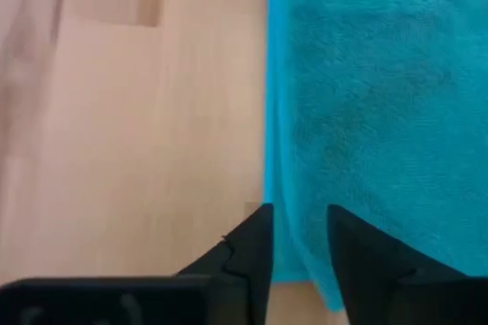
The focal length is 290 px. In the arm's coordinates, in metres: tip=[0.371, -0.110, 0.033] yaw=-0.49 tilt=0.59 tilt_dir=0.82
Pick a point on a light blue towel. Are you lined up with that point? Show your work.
Light blue towel: at (413, 121)
Going straight down, the gripper lands at: (294, 217)
Gap right in the image ≈ 0.055 m
Gap up in the image ≈ 0.043 m
Image right, in the arm's axes = (cos(yaw), sin(yaw)) = (cos(-0.49), sin(-0.49)) = (0.882, -0.471)
Image up, in the arm's axes = (-sin(yaw), cos(yaw)) = (0.471, 0.882)
Move = gap right × image right + gap up × image up = 0.055 × (0.882, -0.471) + 0.043 × (0.471, 0.882) = (0.069, 0.012) m
Target = tip + move = (0.371, -0.110) + (0.069, 0.012) = (0.440, -0.098) m
Distance to move = √(0.069² + 0.012²) = 0.070 m
Lined up (within 0.02 m)? 0.070 ≥ 0.02, so no
